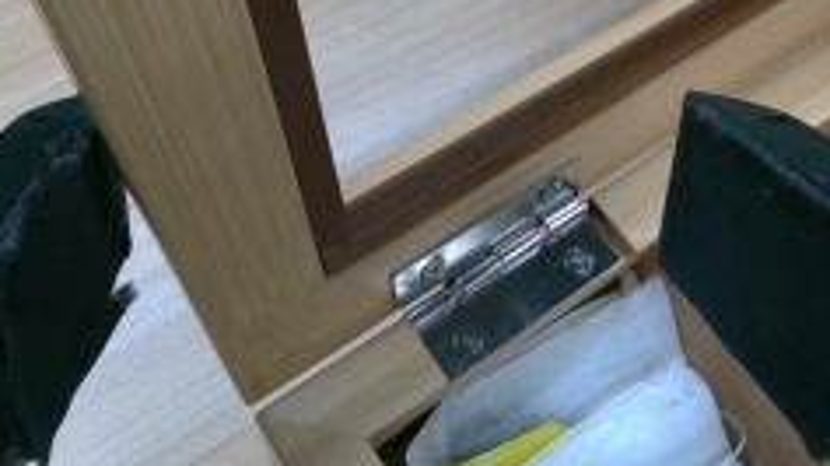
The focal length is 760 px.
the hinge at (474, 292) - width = 19 mm.
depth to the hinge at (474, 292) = 124 mm.
